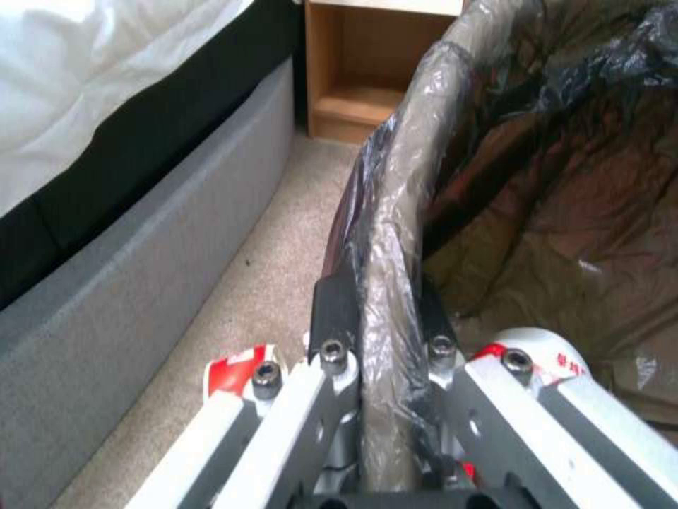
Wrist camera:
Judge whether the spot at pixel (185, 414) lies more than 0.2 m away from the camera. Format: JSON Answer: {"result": true}
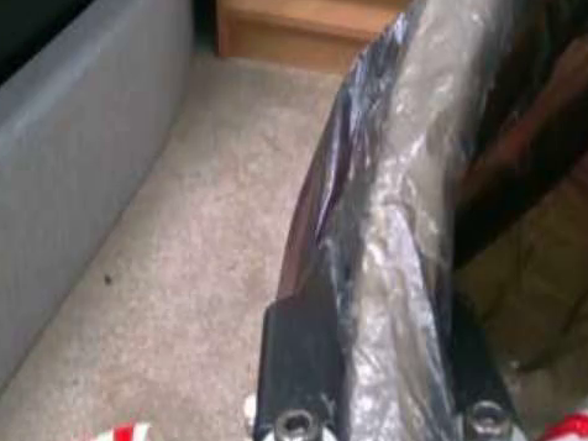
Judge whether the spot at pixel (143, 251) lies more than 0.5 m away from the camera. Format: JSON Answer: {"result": true}
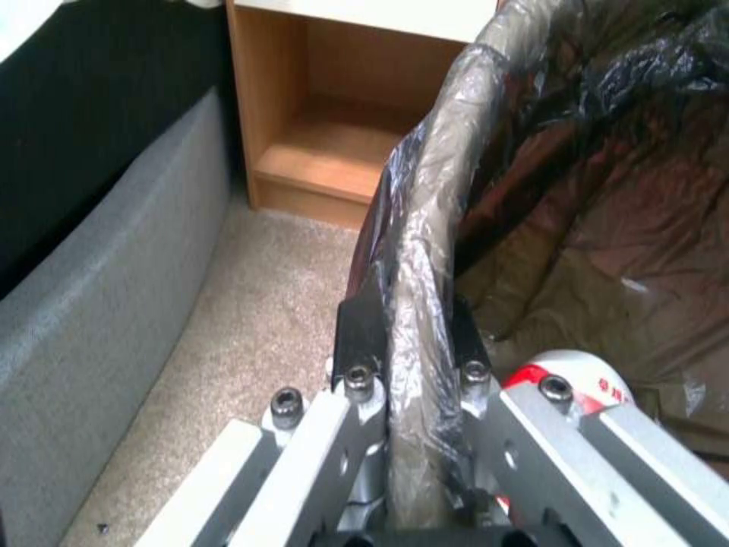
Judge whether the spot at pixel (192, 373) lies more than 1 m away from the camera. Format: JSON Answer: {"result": false}
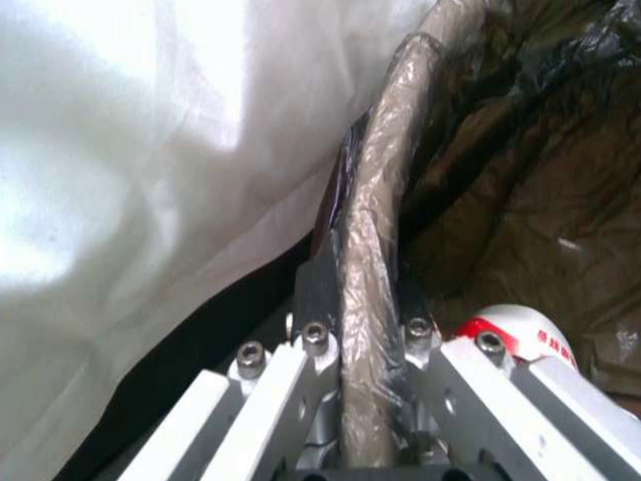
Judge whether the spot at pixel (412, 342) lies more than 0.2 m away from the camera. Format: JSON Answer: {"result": false}
